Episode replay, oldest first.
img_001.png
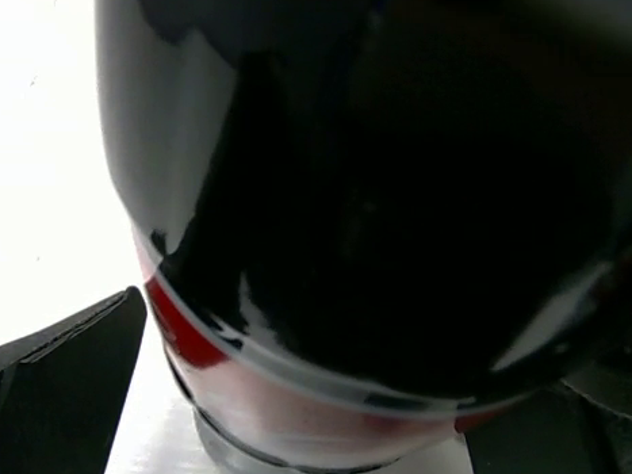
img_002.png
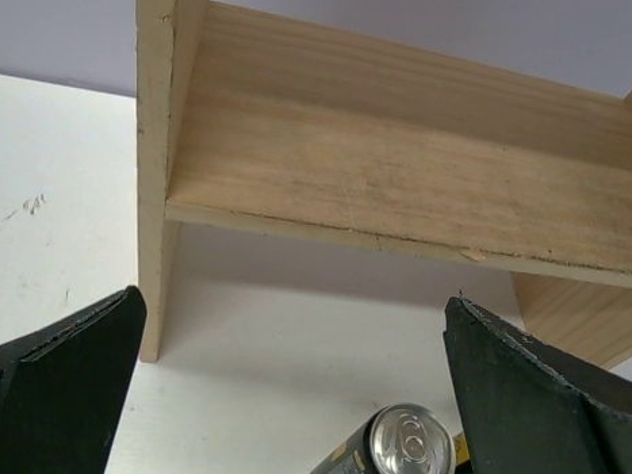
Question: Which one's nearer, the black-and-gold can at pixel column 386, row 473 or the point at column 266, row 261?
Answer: black-and-gold can at pixel column 386, row 473

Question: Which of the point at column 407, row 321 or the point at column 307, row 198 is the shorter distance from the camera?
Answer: point at column 307, row 198

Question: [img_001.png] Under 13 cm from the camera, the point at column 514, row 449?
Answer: yes

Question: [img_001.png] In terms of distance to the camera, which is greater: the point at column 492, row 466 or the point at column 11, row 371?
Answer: point at column 492, row 466

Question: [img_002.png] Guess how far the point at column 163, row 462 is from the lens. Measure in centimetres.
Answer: 39.7

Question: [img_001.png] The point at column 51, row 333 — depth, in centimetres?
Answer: 10.7

